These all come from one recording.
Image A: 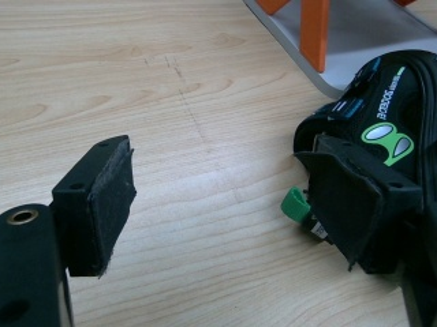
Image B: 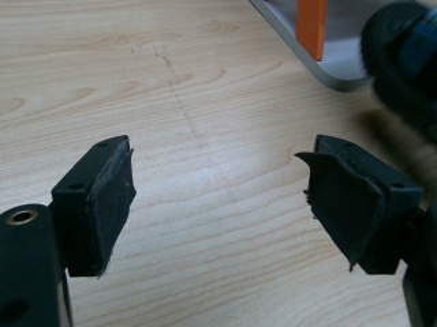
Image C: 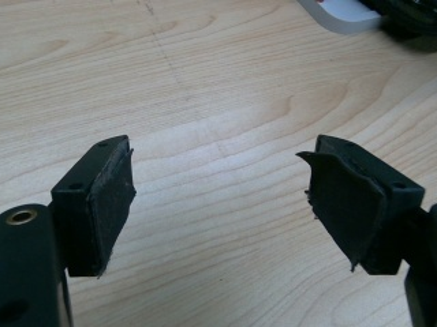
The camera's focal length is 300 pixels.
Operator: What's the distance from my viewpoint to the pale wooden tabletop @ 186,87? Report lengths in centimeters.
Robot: 20.1 centimeters
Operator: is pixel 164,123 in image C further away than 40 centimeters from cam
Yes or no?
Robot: no
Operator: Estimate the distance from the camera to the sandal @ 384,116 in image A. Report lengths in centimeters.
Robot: 19.0 centimeters
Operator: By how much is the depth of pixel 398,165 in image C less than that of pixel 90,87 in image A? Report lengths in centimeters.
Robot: 5.1 centimeters
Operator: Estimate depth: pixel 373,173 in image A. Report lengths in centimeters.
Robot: 8.1 centimeters
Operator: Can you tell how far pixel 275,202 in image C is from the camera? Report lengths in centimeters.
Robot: 17.0 centimeters
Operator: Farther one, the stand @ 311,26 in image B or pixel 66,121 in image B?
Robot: the stand @ 311,26 in image B
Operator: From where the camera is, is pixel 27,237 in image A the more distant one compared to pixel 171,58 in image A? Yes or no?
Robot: no
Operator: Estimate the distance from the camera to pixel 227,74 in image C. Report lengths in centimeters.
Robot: 21.3 centimeters
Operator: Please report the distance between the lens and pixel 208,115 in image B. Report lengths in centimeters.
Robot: 23.8 centimeters
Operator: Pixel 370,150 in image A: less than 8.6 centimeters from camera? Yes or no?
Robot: no
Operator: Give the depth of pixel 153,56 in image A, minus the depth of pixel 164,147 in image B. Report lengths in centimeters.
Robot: 7.8 centimeters
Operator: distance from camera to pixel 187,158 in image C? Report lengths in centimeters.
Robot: 17.3 centimeters
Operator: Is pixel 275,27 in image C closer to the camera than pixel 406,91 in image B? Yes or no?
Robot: no
